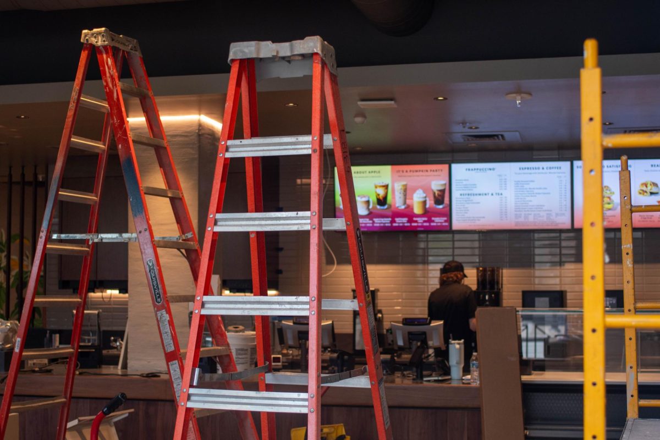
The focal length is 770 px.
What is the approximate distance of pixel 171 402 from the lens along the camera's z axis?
4520 millimetres

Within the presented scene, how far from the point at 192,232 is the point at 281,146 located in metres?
0.79

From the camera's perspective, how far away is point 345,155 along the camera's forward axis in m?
2.36

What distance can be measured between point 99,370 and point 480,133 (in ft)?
11.1

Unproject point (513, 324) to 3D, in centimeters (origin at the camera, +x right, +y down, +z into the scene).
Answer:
(89, 51, 377)

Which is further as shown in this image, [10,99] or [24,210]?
[24,210]

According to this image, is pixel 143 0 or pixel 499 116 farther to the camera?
pixel 499 116

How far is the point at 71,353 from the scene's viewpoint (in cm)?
289

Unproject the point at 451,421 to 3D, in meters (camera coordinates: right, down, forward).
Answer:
(0.66, 1.09, 4.21)

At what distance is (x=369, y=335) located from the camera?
232 cm

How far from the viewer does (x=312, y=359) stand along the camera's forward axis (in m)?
1.96

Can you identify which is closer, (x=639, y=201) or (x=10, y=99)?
(x=10, y=99)

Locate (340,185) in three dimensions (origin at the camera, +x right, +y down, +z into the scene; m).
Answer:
(0.03, -0.10, 2.36)

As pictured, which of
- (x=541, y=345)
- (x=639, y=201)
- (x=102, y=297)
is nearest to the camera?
(x=541, y=345)

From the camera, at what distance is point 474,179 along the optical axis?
6945mm

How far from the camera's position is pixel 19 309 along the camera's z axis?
8281mm

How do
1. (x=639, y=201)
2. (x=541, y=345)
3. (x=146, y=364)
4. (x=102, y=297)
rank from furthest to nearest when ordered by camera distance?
1. (x=102, y=297)
2. (x=639, y=201)
3. (x=146, y=364)
4. (x=541, y=345)

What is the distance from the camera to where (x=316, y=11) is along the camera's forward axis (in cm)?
462

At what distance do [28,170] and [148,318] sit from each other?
378cm

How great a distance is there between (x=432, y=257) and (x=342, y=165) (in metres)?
5.11

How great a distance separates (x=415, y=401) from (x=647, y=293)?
11.8 feet

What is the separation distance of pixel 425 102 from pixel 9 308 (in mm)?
5798

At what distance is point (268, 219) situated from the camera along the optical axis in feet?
6.93
